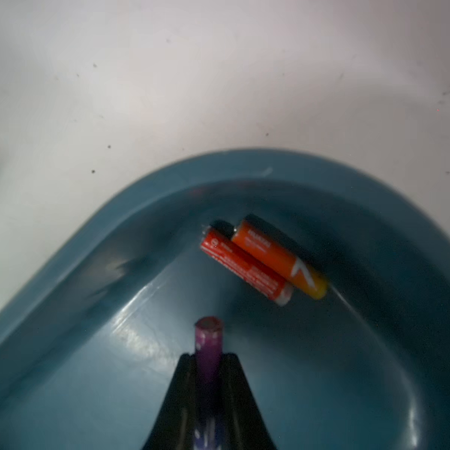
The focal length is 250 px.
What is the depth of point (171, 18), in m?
0.107
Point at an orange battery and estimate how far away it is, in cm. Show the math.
Pixel: (262, 247)
Endpoints: (236, 229), (326, 292)
Apparent span = √((326 − 236)² + (292 − 229)²) = 110 px
Actual span ≈ 4.4 cm
Distance = focal length × actual span / apparent span = 250 × 4.4 / 110 = 10.0 cm
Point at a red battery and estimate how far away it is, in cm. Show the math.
Pixel: (269, 283)
Endpoints: (204, 238), (290, 297)
Apparent span = √((290 − 204)² + (297 − 238)²) = 104 px
Actual span ≈ 4.3 cm
Distance = focal length × actual span / apparent span = 250 × 4.3 / 104 = 10.3 cm
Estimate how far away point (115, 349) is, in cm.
12.6
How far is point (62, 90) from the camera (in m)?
0.114
